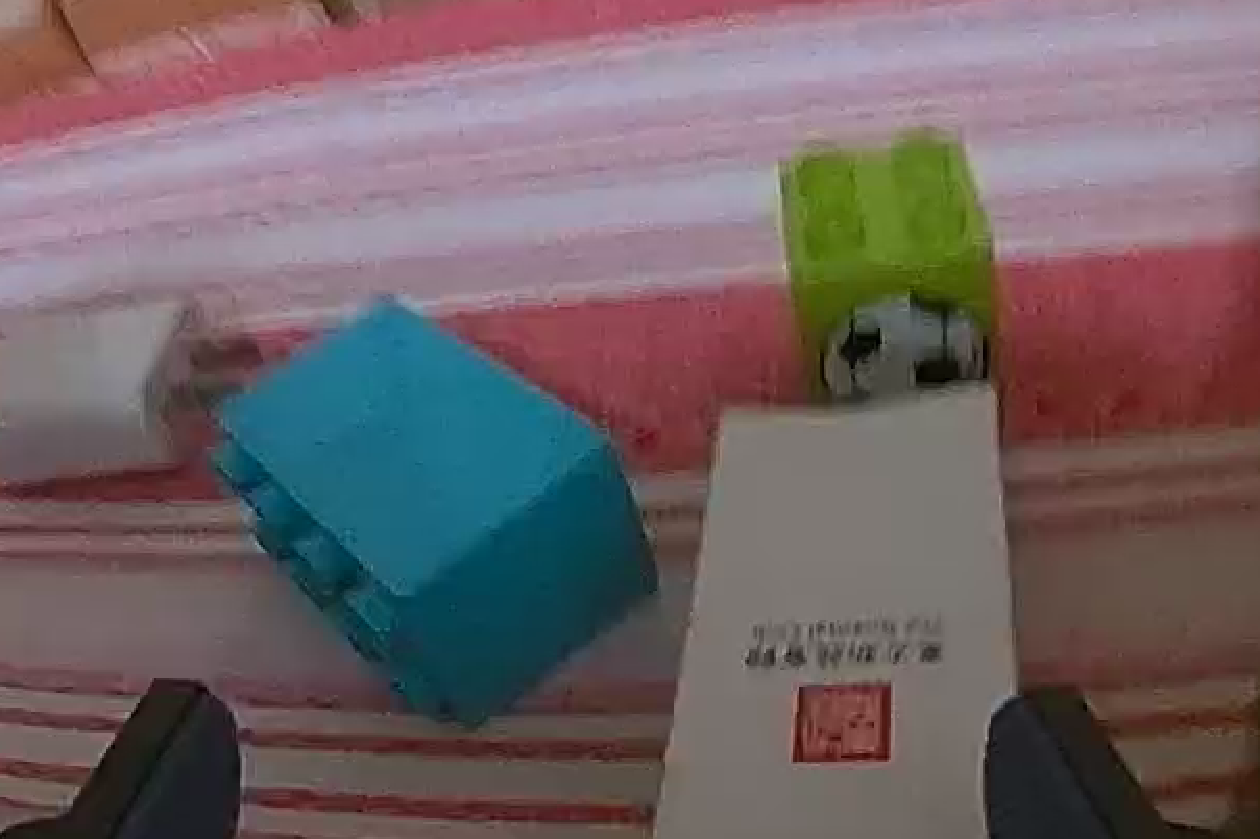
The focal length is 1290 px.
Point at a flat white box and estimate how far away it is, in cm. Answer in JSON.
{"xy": [843, 660], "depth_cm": 14.6}
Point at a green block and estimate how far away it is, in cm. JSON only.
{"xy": [889, 264], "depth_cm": 18.6}
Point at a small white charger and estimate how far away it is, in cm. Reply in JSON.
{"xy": [86, 399], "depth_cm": 24.0}
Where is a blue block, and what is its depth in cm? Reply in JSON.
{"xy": [447, 535], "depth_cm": 17.2}
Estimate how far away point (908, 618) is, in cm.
14.9
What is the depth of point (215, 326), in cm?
27.0
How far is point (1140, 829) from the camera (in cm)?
8.5
